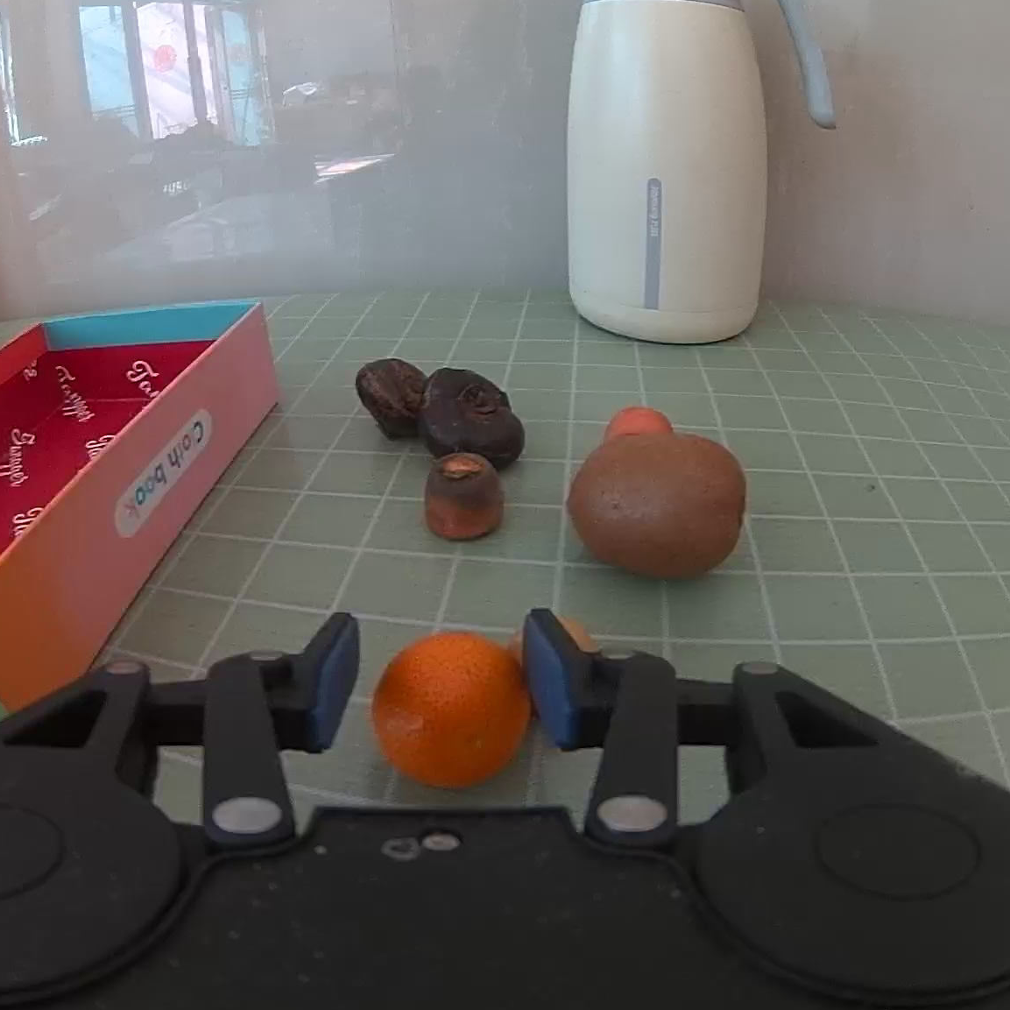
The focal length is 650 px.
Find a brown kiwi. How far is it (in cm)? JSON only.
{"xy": [657, 506], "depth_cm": 19.4}
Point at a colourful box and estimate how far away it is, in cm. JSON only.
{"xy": [108, 511], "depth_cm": 20.7}
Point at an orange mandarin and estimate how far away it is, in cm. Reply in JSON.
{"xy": [449, 708], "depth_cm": 12.0}
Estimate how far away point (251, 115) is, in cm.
47.4
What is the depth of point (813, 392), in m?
0.315
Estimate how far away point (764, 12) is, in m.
0.340
